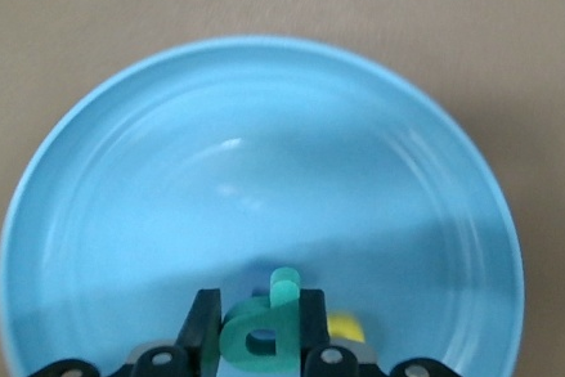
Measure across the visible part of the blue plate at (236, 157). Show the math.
Actual size ≈ 18.1 cm
Edge pixels: (12, 201), (511, 223)
Apparent size = √((511 - 12)² + (223 - 201)²) = 499 px
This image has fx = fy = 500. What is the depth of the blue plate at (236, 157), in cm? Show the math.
Distance from the camera = focal length × actual size / apparent size = 500 × 18.1 / 499 = 18.1 cm
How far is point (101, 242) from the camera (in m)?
0.201
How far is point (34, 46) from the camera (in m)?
0.204
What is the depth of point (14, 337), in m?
0.189
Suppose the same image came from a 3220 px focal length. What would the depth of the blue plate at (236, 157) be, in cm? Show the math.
Distance from the camera = focal length × actual size / apparent size = 3220 × 18.1 / 499 = 116.8 cm
